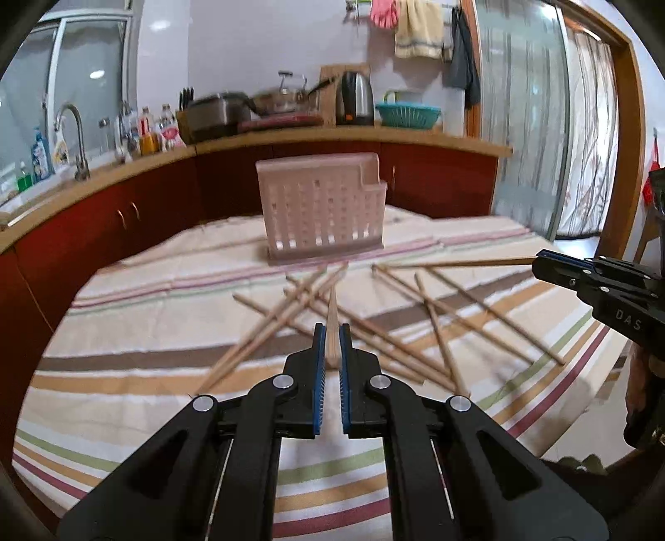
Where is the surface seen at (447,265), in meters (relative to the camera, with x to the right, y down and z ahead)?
(0.172, -0.004, 0.359)

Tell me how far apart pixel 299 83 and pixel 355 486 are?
45.31 inches

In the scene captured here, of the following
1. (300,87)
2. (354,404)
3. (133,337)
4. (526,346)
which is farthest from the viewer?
(300,87)

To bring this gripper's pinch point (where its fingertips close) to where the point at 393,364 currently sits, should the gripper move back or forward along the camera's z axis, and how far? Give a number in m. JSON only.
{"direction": "forward", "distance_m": 0.093}

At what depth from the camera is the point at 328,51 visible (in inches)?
38.85

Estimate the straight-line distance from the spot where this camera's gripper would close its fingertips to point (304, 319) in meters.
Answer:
0.15

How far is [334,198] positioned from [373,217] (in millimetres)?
74

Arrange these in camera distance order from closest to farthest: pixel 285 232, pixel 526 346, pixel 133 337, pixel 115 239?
pixel 526 346, pixel 133 337, pixel 285 232, pixel 115 239

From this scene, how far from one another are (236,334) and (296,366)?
201 millimetres

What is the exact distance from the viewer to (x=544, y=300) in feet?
0.92

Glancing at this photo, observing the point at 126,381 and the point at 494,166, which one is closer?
the point at 126,381

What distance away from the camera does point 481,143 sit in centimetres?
60.1

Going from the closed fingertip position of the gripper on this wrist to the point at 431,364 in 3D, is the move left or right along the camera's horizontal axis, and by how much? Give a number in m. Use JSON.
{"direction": "right", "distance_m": 0.093}

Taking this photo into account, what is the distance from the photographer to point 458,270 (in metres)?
0.35

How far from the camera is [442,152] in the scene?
66.3 centimetres

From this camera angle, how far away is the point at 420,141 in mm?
654

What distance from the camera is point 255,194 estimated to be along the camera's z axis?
895 mm

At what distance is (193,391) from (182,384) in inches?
0.62

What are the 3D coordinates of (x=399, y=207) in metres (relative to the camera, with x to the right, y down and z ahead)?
(0.215, -0.198, 0.792)

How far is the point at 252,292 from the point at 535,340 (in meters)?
0.36

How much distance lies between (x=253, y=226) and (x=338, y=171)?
29.5 centimetres

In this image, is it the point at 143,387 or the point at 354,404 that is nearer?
the point at 354,404

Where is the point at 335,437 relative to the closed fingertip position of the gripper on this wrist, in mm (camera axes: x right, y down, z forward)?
(2, 93, 33)

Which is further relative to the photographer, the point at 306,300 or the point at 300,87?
the point at 300,87

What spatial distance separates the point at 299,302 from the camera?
0.30 metres

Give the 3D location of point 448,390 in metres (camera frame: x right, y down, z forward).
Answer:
(0.102, 0.108, 0.192)

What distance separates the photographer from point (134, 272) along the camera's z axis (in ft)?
1.22
